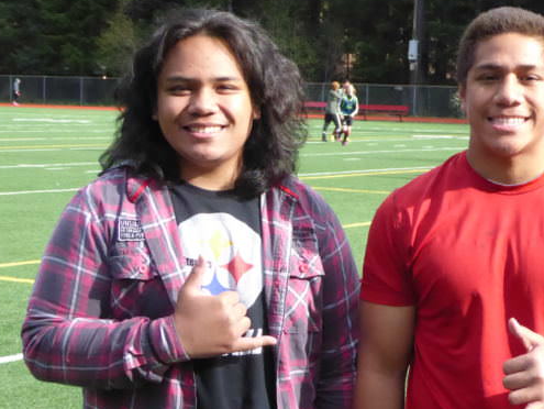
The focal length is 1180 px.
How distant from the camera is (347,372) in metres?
2.68

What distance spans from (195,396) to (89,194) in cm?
48

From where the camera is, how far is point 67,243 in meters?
2.48

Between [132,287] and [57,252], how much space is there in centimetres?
17

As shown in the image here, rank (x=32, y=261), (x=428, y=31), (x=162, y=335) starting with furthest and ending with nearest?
1. (x=428, y=31)
2. (x=32, y=261)
3. (x=162, y=335)

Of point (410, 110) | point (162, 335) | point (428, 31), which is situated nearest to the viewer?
point (162, 335)

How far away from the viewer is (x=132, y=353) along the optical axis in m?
2.35

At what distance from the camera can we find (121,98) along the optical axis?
9.03 ft

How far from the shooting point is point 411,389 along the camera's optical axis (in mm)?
2602

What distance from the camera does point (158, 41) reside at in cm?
265

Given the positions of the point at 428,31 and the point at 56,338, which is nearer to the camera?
the point at 56,338

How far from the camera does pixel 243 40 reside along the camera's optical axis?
2648 mm

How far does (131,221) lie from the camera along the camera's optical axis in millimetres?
2499

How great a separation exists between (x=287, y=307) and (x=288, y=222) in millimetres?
195

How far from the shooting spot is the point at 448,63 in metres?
64.9

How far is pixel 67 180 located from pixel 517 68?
1606 cm

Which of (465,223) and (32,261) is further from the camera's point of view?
(32,261)

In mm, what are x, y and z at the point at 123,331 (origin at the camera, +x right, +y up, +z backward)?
(-296, -254, -2384)

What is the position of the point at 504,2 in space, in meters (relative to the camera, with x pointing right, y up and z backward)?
(12.13, 10.51, -61.24)

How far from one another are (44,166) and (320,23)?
50.4m

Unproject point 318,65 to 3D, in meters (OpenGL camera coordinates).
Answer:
(2.56, 7.71, -65.69)

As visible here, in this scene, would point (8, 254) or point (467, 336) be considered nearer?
point (467, 336)

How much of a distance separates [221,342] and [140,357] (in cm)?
17
